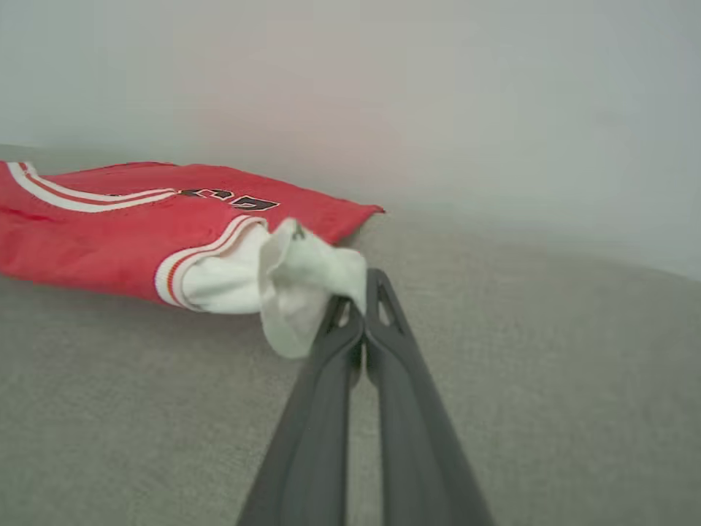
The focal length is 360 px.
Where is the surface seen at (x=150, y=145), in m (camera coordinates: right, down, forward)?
(-0.319, -0.188, 0.569)

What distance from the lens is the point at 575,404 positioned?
237 millimetres

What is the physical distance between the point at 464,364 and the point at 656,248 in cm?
41.9

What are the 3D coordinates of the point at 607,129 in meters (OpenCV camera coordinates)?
(0.290, -0.151, 0.389)

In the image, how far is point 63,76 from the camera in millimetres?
519

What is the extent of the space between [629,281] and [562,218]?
0.17m

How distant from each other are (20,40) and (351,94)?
0.50 m

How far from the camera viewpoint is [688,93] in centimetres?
34.4

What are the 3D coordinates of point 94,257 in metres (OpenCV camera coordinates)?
(-0.145, -0.003, 0.202)

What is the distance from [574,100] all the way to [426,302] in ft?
0.95

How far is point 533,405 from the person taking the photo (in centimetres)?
23.5

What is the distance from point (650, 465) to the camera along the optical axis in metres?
0.21

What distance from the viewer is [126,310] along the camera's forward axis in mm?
272

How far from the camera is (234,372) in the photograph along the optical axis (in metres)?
0.24

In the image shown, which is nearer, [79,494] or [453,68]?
[79,494]

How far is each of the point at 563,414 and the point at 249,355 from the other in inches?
8.47

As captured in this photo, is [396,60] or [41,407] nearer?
[41,407]

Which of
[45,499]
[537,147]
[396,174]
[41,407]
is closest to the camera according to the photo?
[45,499]

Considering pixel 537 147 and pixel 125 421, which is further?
pixel 537 147

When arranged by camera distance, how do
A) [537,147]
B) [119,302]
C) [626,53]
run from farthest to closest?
[537,147], [626,53], [119,302]

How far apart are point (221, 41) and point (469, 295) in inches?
16.24

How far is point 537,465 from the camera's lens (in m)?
0.21

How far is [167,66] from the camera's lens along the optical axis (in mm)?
468
